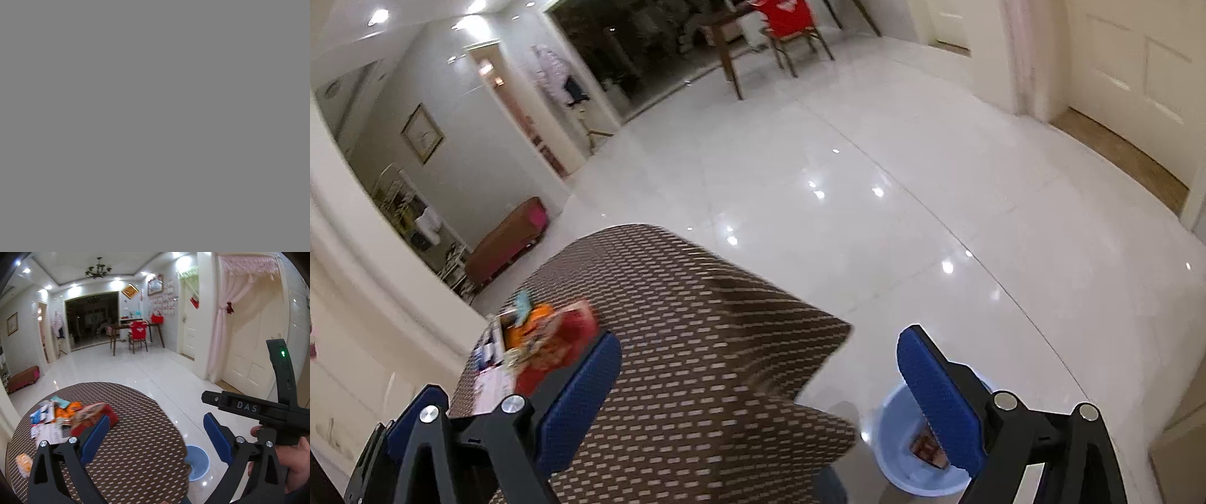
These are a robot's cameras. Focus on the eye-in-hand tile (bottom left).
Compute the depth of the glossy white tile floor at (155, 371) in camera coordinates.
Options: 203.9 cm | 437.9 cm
203.9 cm
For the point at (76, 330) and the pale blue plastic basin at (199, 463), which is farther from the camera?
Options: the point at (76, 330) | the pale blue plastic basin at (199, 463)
the point at (76, 330)
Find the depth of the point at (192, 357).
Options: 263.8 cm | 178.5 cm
263.8 cm
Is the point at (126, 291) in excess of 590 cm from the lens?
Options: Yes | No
No
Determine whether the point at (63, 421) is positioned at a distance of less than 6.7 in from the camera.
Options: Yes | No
No
